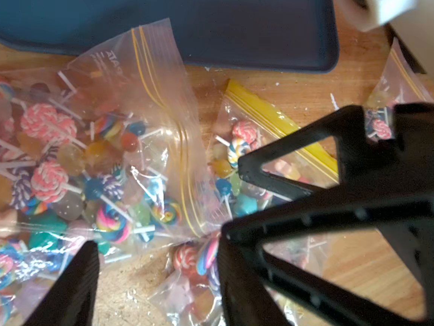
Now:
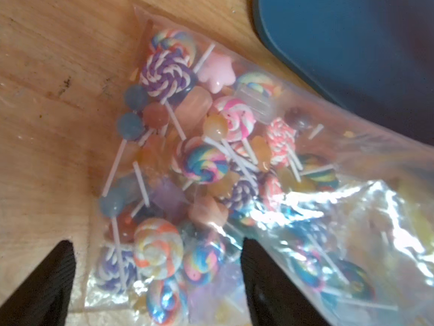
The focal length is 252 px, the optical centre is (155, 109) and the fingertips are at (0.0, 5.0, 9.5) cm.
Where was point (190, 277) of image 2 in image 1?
out of view
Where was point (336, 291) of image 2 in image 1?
[151, 227]
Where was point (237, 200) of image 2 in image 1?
[20, 199]
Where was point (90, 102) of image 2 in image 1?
out of view
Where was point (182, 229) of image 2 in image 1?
out of view
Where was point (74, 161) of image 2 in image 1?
out of view
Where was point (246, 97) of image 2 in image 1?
out of view
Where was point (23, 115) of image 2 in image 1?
out of view
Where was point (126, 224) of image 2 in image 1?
out of view
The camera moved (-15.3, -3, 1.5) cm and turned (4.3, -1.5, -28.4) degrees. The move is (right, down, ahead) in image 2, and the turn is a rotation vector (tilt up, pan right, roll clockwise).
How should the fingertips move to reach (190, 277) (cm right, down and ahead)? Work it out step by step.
Match in image 1: out of view, so can't triangulate
Depth by eye ≈ 13.4 cm
Right of the camera ≈ 1.9 cm
Down from the camera ≈ 8.4 cm
From the fingertips = (right, down, depth) - fingertips = (1.9, 8.4, 13.4) - (0.0, 5.0, 9.5) = (1.9, 3.4, 3.9) cm
Between the fingers? no
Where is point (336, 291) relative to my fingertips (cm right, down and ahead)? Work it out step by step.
Match in image 1: (151, 227)
Lens distortion: small
Without the rotation = (151, 227) rotated by (-4.3, 1.5, 28.4) degrees = (95, 234)
Disparity in x = 95 - 336 = -241 px
Pixels from centre = 95 - 155 = -60 px
Depth = (focal length * move right - pixels from centre * move ahead) / disparity = (252 * (-15.3) - (-60) * 1.5) / (-241) = (-3855.6 - (-90)) / (-241) = -3765.6 / (-241) = 15.6 cm
Right of the camera ≈ 11.2 cm
Down from the camera ≈ 10.6 cm
From the fingertips = (right, down, depth) - fingertips = (11.2, 10.6, 15.6) - (0.0, 5.0, 9.5) = (11.2, 5.6, 6.1) cm
Between the fingers? no
